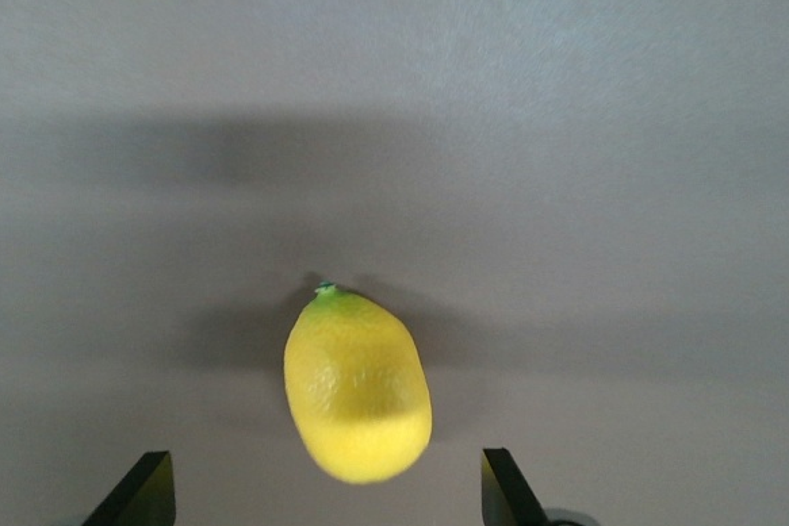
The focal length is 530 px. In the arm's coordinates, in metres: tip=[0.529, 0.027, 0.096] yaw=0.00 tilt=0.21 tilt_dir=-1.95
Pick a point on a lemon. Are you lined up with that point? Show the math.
Lemon: at (355, 380)
Going straight down, the gripper lands at: (342, 387)
Offset right in the picture ~ 0.005 m
Offset up in the picture ~ 0.003 m
Picture right, in the arm's axes = (cos(yaw), sin(yaw)) = (cos(0.00), sin(0.00)) = (1.000, 0.000)
Picture up, in the arm's axes = (-sin(yaw), cos(yaw)) = (0.000, 1.000)
Move = offset right * picture right + offset up * picture up = 0.005 * (1.000, 0.000) + 0.003 * (0.000, 1.000) = (0.005, 0.003) m
Goal = tip + move = (0.529, 0.027) + (0.005, 0.003) = (0.534, 0.030) m
Distance to move = sqrt(0.005**2 + 0.003**2) = 0.006 m
Lined up (within 0.02 m)? 0.006 < 0.02, so yes
